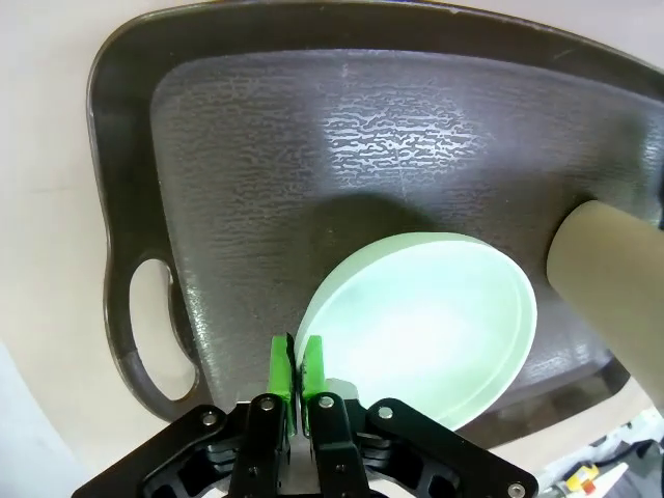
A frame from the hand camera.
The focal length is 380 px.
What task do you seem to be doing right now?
I seem to be gripping a pale green bowl by its rim, either to pick it up from the tray or to put it down there.
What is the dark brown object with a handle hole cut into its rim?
It is a serving tray.
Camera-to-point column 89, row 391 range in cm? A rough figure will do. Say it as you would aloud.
twenty centimetres
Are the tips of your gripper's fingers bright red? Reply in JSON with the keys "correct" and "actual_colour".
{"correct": false, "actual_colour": "bright green"}
